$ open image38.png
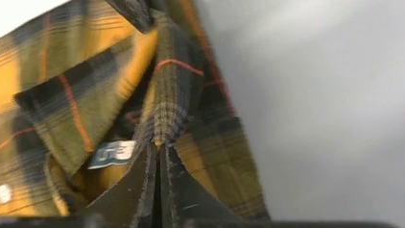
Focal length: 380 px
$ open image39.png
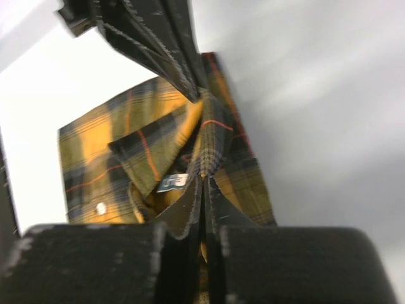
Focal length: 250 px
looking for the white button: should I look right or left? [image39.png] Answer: left
